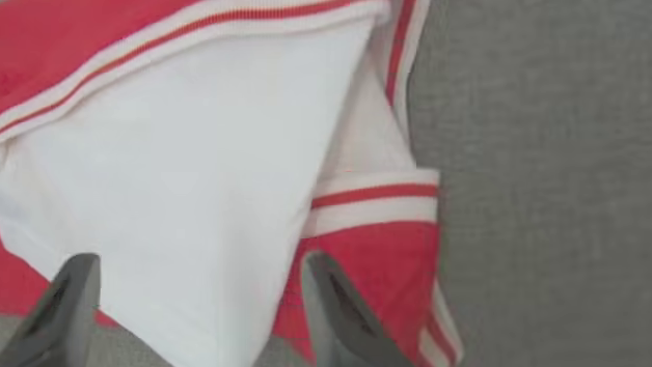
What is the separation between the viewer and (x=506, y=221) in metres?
0.150

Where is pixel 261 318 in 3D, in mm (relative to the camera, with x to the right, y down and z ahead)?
(-18, 38, 141)

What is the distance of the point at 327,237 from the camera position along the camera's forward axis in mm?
145

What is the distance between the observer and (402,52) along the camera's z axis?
0.534 feet

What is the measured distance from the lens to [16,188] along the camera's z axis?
0.177m

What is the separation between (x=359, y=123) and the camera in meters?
0.150

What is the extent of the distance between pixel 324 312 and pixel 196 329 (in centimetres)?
7.5

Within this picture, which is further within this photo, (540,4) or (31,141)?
(31,141)

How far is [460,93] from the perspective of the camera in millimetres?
158

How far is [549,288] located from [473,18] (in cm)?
7.8

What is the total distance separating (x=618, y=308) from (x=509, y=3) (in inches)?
3.37

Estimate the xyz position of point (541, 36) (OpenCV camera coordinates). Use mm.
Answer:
(56, -39, 153)

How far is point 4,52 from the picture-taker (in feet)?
0.653

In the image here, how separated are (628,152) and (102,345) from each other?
0.613 feet

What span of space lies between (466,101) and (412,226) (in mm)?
42

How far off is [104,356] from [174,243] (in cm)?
7.7

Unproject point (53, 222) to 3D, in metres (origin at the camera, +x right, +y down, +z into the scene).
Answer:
(-0.101, 0.014, 0.173)

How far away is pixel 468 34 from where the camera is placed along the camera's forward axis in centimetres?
15.9

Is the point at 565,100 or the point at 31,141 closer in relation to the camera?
the point at 565,100

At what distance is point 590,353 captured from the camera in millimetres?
142

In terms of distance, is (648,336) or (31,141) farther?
(31,141)
